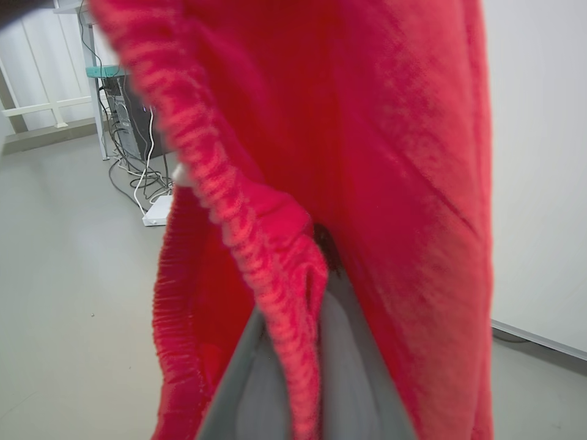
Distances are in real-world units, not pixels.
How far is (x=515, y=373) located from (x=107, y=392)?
82.8cm

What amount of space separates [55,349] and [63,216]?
0.737 metres

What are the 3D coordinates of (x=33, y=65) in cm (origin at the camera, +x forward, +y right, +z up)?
(187.4, -163.2, 97.1)

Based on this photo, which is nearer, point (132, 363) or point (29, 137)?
point (132, 363)

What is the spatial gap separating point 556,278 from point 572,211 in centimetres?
13.4

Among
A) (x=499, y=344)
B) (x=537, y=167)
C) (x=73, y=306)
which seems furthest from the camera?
(x=73, y=306)

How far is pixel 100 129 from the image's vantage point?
5.805ft

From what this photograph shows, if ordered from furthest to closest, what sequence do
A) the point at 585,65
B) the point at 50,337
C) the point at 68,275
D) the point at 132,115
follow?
the point at 132,115
the point at 68,275
the point at 50,337
the point at 585,65

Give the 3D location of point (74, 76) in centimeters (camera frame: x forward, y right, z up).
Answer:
(206.6, -150.5, 98.5)

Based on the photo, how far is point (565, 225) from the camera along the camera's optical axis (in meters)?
0.450

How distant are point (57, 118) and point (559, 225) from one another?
2846 millimetres

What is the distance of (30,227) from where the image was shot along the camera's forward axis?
46.45 inches

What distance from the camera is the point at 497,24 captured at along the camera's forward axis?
39.8 centimetres

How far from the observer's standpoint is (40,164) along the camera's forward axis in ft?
5.987

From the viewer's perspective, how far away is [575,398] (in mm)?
523

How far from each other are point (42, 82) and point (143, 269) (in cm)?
189.6

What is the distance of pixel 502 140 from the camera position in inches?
17.93

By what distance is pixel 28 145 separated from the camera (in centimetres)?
205.9

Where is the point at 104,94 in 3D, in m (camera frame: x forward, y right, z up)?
(1.584, -0.989, 0.658)

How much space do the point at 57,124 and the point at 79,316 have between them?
207.3 cm

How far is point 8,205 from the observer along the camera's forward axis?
1.363m

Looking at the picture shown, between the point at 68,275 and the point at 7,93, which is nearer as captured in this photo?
the point at 68,275

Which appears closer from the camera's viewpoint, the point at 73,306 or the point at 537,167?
the point at 537,167
